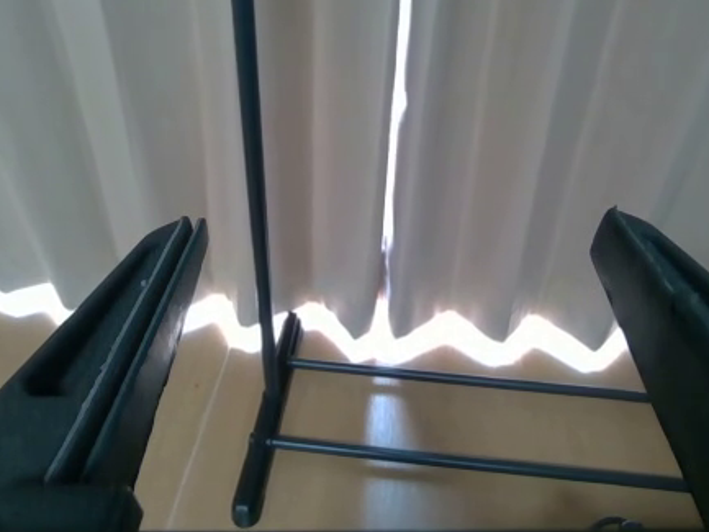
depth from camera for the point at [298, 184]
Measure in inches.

35.0 inches

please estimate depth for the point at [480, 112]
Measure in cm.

76.6 centimetres

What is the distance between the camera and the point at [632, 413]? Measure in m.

0.929 metres

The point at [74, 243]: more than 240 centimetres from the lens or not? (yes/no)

no

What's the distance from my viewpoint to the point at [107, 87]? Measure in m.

0.770 metres

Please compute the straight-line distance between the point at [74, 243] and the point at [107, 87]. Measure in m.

0.350 metres

